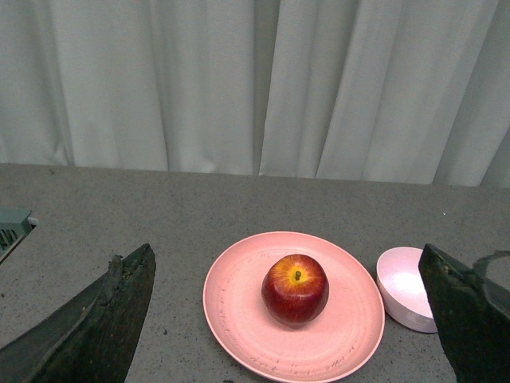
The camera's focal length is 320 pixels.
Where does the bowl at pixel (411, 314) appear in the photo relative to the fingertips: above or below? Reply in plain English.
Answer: In the photo, the bowl at pixel (411, 314) is below the fingertips.
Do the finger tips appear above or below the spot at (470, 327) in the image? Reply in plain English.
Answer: In the image, the finger tips are above the spot at (470, 327).
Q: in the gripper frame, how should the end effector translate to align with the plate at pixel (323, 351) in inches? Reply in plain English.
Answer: 2.8 inches to the right and 10.7 inches down, roughly.
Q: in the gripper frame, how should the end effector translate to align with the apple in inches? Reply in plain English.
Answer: 1.4 inches to the right and 7.8 inches down, roughly.
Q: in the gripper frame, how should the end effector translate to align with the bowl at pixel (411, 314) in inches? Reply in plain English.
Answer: 7.1 inches to the right and 9.8 inches down, roughly.
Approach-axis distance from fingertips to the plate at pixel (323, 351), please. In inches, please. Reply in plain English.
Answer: Approximately 5.9 inches.
